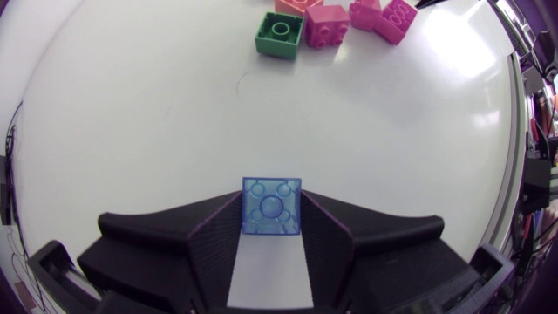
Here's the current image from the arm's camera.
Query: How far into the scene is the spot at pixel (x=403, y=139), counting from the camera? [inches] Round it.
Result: about 5 inches
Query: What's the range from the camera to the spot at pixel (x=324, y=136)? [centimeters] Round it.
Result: about 14 centimeters
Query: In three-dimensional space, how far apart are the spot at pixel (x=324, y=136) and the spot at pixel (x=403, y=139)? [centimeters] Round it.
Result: about 7 centimeters
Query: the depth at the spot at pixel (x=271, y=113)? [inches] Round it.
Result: about 6 inches
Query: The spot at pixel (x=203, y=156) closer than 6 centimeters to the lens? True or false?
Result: false
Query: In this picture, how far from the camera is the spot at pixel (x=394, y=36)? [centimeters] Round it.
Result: about 14 centimeters
